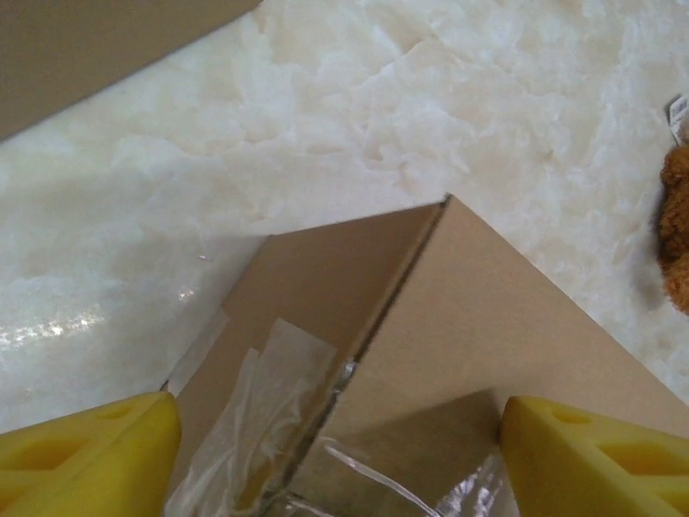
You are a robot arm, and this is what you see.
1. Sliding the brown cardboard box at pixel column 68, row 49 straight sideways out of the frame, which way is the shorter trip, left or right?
left
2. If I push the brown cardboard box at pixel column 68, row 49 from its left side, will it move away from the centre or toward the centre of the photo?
toward the centre
